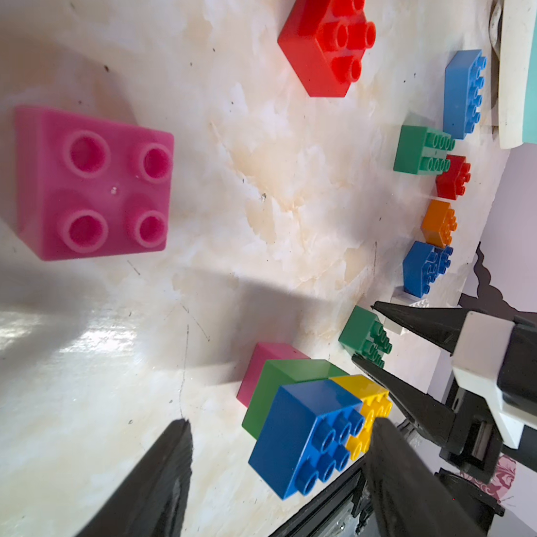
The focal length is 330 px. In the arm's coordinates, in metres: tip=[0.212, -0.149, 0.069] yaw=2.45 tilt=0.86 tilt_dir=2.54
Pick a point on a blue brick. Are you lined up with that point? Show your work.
Blue brick: pixel (313, 419)
Where the gripper would land if lowered straight down: (168, 353)
Gap right in the picture ≈ 0.024 m
Gap up in the picture ≈ -0.014 m
Picture right, in the arm's axes = (cos(yaw), sin(yaw)) = (cos(2.45), sin(2.45)) = (-0.770, 0.638)
Picture up, in the arm's axes = (-sin(yaw), cos(yaw)) = (-0.638, -0.770)
Move = gap right * picture right + gap up * picture up = 0.024 * (-0.770, 0.638) + (-0.014) * (-0.638, -0.770) = (-0.010, 0.026) m
Goal = tip + move = (0.212, -0.149) + (-0.010, 0.026) = (0.202, -0.123) m
Distance to move = sqrt((-0.010)^2 + 0.026^2) = 0.028 m
Lined up (within 0.02 m)? 0.028 >= 0.02, so no
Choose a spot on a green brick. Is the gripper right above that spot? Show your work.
Green brick: pixel (365, 341)
Where the gripper would land if lowered straight down: (168, 353)
Gap right in the picture ≈ 0.150 m
Gap up in the picture ≈ -0.071 m (measured in the arm's xy plane; from this camera angle, the point appears above the landing spot)
Picture right, in the arm's axes = (cos(yaw), sin(yaw)) = (cos(2.45), sin(2.45)) = (-0.770, 0.638)
Picture up, in the arm's axes = (-sin(yaw), cos(yaw)) = (-0.638, -0.770)
Move = gap right * picture right + gap up * picture up = 0.150 * (-0.770, 0.638) + (-0.071) * (-0.638, -0.770) = (-0.070, 0.150) m
Goal = tip + move = (0.212, -0.149) + (-0.070, 0.150) = (0.142, 0.001) m
Distance to move = sqrt((-0.070)^2 + 0.150^2) = 0.166 m
Lined up (within 0.02 m)? 0.166 >= 0.02, so no
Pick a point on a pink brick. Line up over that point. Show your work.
Pink brick: pixel (93, 166)
Where the gripper would land if lowered straight down: (168, 353)
Gap right in the picture ≈ -0.022 m
Gap up in the picture ≈ 0.072 m
Picture right, in the arm's axes = (cos(yaw), sin(yaw)) = (cos(2.45), sin(2.45)) = (-0.770, 0.638)
Picture up, in the arm's axes = (-sin(yaw), cos(yaw)) = (-0.638, -0.770)
Move = gap right * picture right + gap up * picture up = -0.022 * (-0.770, 0.638) + 0.072 * (-0.638, -0.770) = (-0.029, -0.069) m
Goal = tip + move = (0.212, -0.149) + (-0.029, -0.069) = (0.183, -0.218) m
Distance to move = sqrt((-0.029)^2 + (-0.069)^2) = 0.075 m
Lined up before moving (within 0.02 m)? 0.075 >= 0.02, so no
